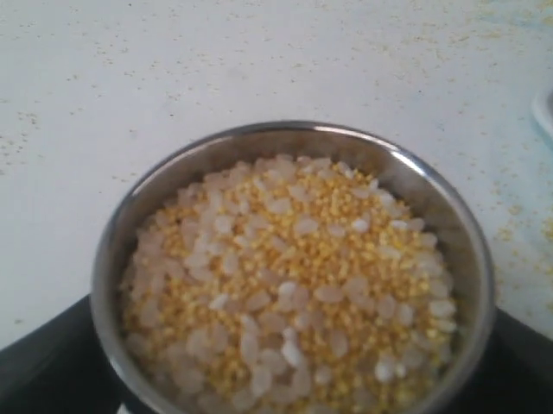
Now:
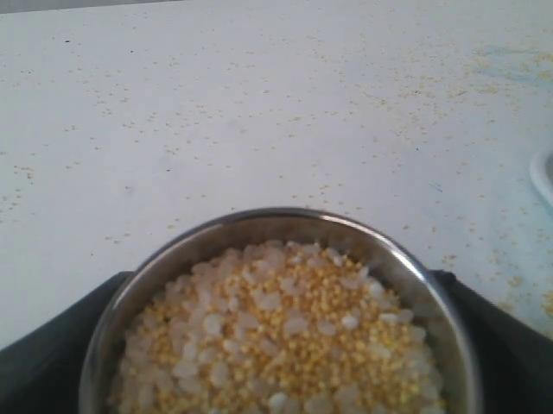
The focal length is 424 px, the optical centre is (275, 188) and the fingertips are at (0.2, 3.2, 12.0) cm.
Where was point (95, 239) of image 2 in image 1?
[102, 178]
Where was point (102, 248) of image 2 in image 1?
[110, 186]
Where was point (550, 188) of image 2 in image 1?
[551, 124]
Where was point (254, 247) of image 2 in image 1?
[265, 160]
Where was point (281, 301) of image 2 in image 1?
[291, 206]
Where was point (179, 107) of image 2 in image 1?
[179, 56]
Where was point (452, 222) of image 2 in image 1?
[454, 157]
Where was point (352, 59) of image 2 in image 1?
[353, 8]
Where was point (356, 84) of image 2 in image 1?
[358, 32]
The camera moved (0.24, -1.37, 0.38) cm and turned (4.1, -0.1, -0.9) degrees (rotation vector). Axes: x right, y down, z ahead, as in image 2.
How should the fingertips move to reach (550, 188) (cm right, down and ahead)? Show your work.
Same point in image 1: (551, 124)
Lens distortion: small
Corrected for the turn = (551, 124) rotated by (-4.1, 0.1, 0.9) degrees = (551, 159)
Parallax in y = 159 − 188 = -29 px
Pixels from centre = 159 − 188 = -29 px
Depth = (focal length × move down − pixels from centre × move ahead) / parallax = (424 × (-1.37) − (-29) × 0.38) / (-29) = (-580.88 − (-11.02)) / (-29) = -569.86 / (-29) = 19.7 cm
Right of the camera ≈ 12.6 cm
Down from the camera ≈ 0.0 cm
Offset = (right, down, depth) − fingertips = (12.6, 0.0, 19.7) − (0.2, 3.2, 12.0) = (12.4, -3.2, 7.7) cm
Would the fingertips close on that exact spot? no
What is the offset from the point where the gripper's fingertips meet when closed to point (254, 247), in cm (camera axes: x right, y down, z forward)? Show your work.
Same point in image 1: (265, 160)
Lens distortion: small
Corrected for the turn = (265, 160) rotated by (-4.1, 0.1, 0.9) degrees = (266, 190)
Parallax in y = 190 − 247 = -57 px
Pixels from centre = 190 − 188 = 2 px
Depth = (focal length × move down − pixels from centre × move ahead) / parallax = (424 × (-1.37) − 2 × 0.38) / (-57) = (-580.88 − 0.76) / (-57) = -581.64 / (-57) = 10.2 cm
Right of the camera = (x − centre x) × depth / focal length = (254 − 275) × 10.2 / 424 = -0.5 cm
Down from the camera = (y − centre y) × depth / focal length = (247 − 188) × 10.2 / 424 = 1.4 cm
Offset = (right, down, depth) − fingertips = (-0.5, 1.4, 10.2) − (0.2, 3.2, 12.0) = (-0.7, -1.8, -1.8) cm
Would the fingertips close on that exact spot? no
